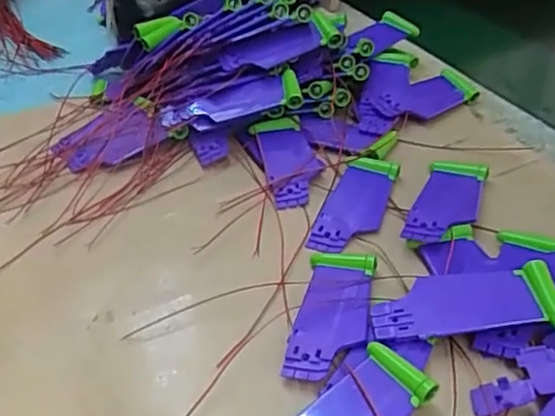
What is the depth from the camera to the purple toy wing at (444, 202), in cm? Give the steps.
Edge pixels: (454, 162), (434, 242)
Real span across the line of sight ≈ 5.2 cm
Span in pixels = √((454 − 434)² + (242 − 162)²) = 82 px
Focal length ≈ 620 px
Distance = focal length × real span / span in pixels = 620 × 5.2 / 82 = 39.3 cm
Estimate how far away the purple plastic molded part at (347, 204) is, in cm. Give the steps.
Edge pixels: (377, 159), (333, 252)
Real span across the line of sight ≈ 6.6 cm
Span in pixels = √((377 − 333)² + (252 − 159)²) = 103 px
Distance = focal length × real span / span in pixels = 620 × 6.6 / 103 = 39.7 cm
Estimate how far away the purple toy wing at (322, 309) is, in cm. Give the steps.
Edge pixels: (344, 253), (316, 382)
Real span across the line of sight ≈ 6.9 cm
Span in pixels = √((344 − 316)² + (382 − 253)²) = 132 px
Distance = focal length × real span / span in pixels = 620 × 6.9 / 132 = 32.4 cm
